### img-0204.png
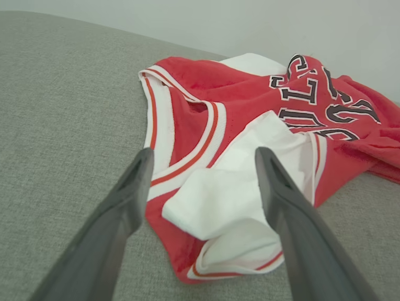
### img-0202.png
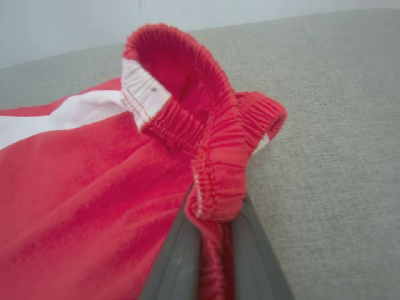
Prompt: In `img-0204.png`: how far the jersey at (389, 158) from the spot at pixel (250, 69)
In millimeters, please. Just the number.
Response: 175

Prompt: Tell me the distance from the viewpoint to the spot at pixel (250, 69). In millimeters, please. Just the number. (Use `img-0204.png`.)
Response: 306

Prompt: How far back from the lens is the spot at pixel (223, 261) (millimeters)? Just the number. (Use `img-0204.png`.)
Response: 129

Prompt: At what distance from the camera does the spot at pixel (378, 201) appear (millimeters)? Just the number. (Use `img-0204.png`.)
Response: 211

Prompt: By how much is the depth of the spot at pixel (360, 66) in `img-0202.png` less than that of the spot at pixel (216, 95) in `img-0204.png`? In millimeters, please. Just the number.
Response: 76

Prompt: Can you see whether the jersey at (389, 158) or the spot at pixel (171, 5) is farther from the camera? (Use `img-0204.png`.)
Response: spot at pixel (171, 5)

